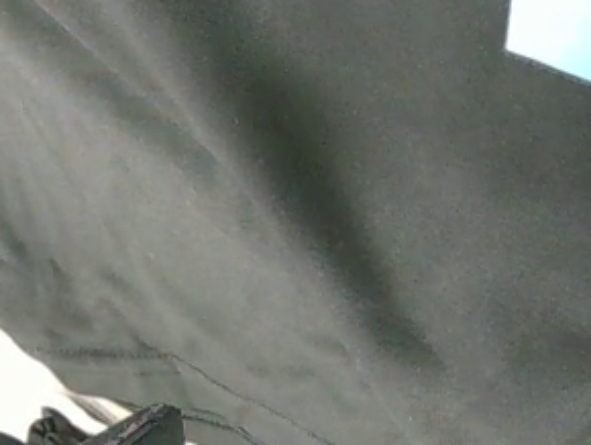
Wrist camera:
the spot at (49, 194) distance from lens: 253 millimeters
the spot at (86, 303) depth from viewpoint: 271 millimeters
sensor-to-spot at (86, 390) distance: 286 millimeters
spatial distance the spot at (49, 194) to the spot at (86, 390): 74 millimeters
